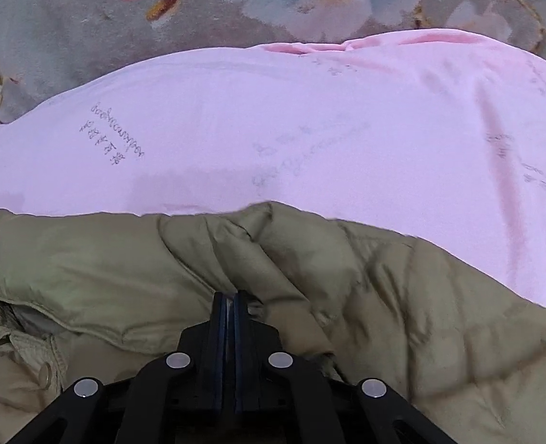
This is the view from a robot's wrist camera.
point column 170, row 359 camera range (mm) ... 70
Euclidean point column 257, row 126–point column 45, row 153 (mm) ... 202
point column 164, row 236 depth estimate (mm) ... 119
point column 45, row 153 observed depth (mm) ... 215
